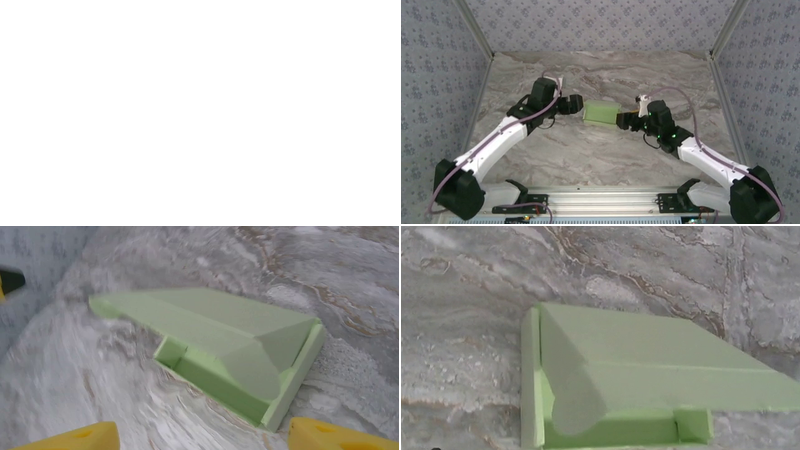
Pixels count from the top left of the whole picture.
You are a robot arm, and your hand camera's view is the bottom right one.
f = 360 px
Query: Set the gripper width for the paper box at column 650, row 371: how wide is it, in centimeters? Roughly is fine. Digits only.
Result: 11
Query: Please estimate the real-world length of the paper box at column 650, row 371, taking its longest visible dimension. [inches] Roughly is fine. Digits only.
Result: 7
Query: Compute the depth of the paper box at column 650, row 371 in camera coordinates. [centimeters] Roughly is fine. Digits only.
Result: 19
